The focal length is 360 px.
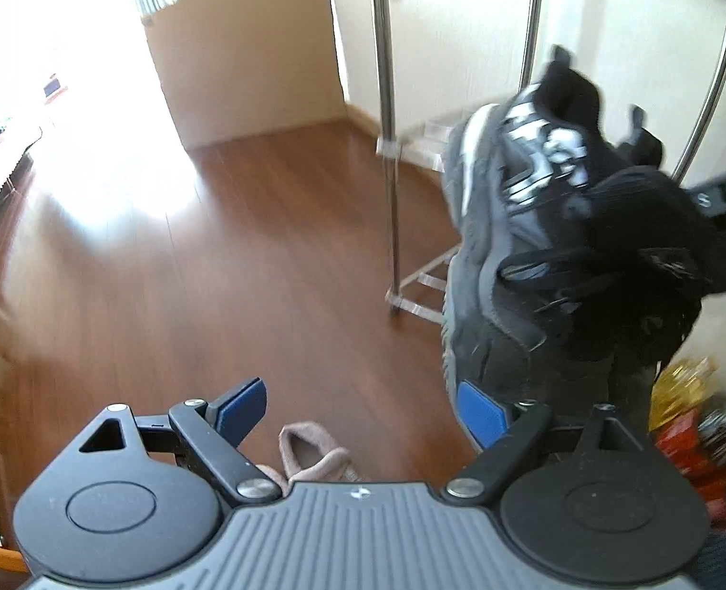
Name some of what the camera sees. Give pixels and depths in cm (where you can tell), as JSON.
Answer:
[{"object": "pink slipper", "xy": [315, 457], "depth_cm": 65.1}, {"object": "metal rack", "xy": [389, 146]}]

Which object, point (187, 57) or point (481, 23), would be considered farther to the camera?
point (187, 57)

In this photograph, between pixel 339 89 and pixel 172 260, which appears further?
pixel 339 89

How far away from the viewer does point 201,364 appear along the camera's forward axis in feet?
2.689

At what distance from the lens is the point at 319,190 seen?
115.0 centimetres

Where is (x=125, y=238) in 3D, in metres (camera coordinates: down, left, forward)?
(-0.216, 0.899, 1.125)

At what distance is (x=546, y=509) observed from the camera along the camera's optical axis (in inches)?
1.98

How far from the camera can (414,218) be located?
1042 millimetres

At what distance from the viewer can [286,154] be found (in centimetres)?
129.6

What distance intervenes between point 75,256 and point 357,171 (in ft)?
3.921

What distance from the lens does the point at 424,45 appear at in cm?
77.7

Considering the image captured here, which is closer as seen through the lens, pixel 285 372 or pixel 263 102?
pixel 285 372

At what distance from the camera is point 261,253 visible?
101.1cm

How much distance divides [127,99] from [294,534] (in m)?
2.897

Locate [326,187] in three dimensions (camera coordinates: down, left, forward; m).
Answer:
(-0.360, 0.120, 1.156)

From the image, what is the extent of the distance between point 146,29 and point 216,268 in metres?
1.085

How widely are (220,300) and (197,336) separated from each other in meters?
0.120

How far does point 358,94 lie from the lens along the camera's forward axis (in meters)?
1.216
